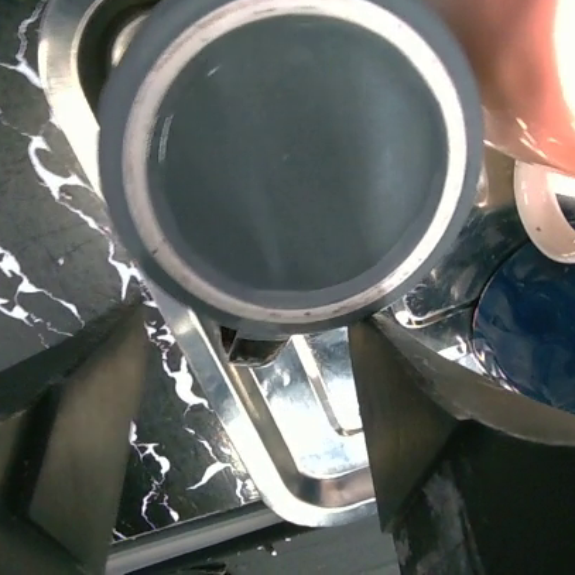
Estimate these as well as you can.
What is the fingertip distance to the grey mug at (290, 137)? 5.6 centimetres
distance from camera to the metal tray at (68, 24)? 17.0 centimetres
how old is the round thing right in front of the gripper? can't tell from the photo
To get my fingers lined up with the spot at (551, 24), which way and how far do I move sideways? 5.9 centimetres to the right
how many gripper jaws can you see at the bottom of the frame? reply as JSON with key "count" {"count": 2}
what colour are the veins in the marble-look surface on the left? white
